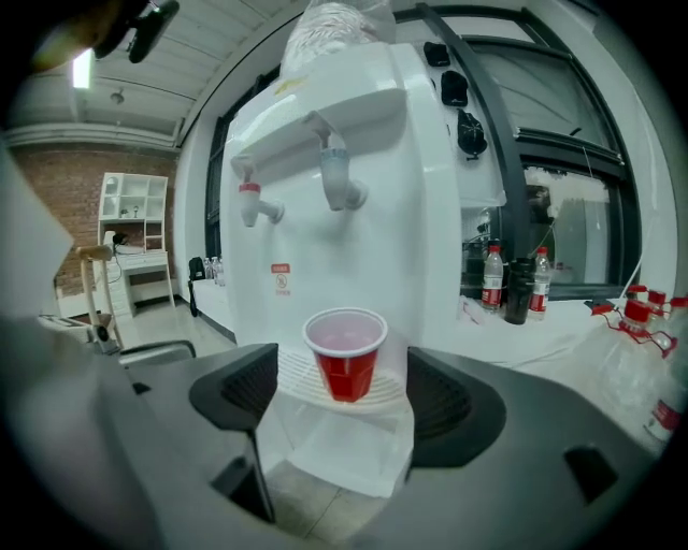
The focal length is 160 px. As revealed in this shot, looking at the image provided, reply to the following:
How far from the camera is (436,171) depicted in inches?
4.05

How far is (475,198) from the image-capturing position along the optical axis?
55.0 cm

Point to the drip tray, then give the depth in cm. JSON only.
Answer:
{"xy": [299, 374], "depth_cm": 17.0}

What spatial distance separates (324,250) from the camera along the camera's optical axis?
0.18m

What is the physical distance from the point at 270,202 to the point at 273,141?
0.255 ft

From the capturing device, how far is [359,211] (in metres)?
0.16

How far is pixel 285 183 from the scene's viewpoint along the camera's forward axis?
0.618 ft

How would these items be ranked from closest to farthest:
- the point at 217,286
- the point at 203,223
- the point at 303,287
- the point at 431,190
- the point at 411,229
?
the point at 431,190
the point at 411,229
the point at 303,287
the point at 217,286
the point at 203,223

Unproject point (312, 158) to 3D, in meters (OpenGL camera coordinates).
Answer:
(-0.037, 0.133, -0.169)

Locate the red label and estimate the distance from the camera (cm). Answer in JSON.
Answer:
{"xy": [278, 278], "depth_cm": 20.9}

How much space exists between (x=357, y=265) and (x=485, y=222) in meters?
0.81

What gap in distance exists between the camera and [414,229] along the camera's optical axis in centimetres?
13.5

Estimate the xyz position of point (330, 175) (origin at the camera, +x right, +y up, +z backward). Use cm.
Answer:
(-1.0, 7.2, -11.3)

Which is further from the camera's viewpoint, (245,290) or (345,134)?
(245,290)

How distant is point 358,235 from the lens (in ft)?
0.52

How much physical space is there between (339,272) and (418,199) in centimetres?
10.4

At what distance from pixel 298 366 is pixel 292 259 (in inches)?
5.31

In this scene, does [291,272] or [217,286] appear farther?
[217,286]

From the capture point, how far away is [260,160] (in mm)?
189
